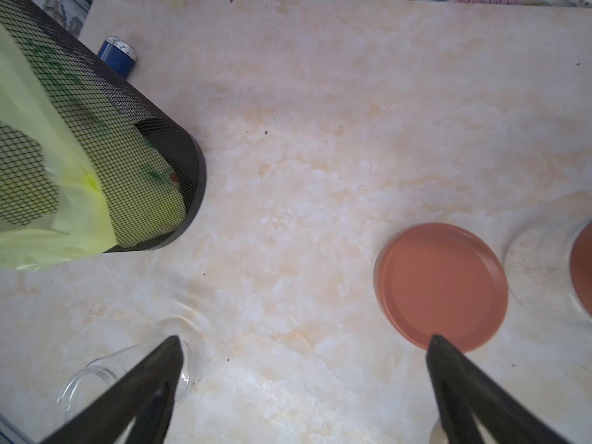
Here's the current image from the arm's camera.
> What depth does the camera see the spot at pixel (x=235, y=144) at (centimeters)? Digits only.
35.8
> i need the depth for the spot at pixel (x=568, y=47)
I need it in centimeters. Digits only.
26.2
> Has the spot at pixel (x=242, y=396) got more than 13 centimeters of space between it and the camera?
yep
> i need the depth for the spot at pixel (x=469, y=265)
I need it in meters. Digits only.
0.162
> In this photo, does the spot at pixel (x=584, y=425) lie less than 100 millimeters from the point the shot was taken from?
nope
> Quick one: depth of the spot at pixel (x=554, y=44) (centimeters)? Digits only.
26.6
